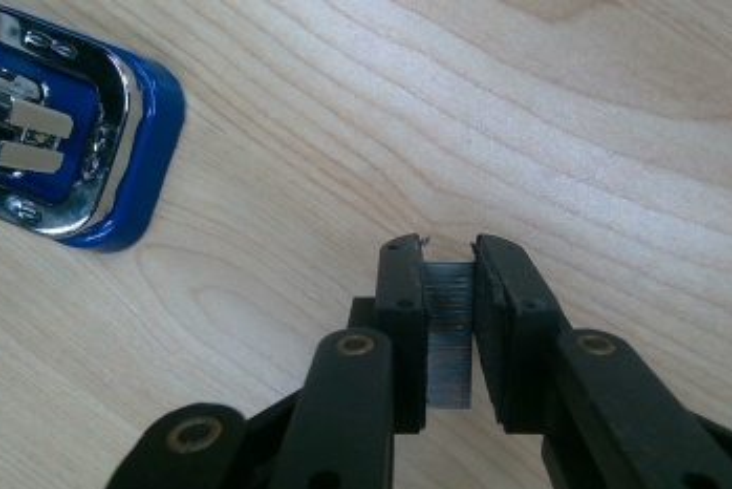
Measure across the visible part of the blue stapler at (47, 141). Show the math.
Physical size ≈ 5.3 cm
Edges: (18, 224), (86, 36)
Size in the image = √((86 − 18)² + (224 − 36)²) = 200 px
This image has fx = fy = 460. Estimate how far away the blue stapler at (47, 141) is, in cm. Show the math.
Depth = focal length × physical size / size in the image = 460 × 5.3 / 200 = 12.2 cm
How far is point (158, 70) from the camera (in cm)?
12.7
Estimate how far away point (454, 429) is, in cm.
12.8
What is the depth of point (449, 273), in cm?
9.8
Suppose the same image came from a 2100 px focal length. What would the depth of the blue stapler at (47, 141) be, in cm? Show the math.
Depth = focal length × physical size / size in the image = 2100 × 5.3 / 200 = 55.6 cm
